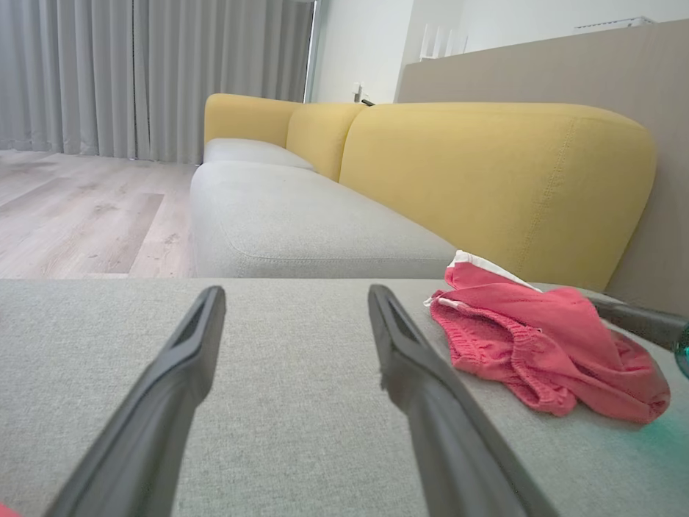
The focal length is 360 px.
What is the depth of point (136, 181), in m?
2.590
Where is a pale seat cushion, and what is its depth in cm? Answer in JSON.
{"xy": [285, 225], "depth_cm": 75.1}
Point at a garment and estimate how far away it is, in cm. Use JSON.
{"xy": [530, 339], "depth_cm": 28.5}
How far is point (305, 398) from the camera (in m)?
0.260
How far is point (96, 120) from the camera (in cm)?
326.1
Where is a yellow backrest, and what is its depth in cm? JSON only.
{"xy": [520, 177], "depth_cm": 74.5}
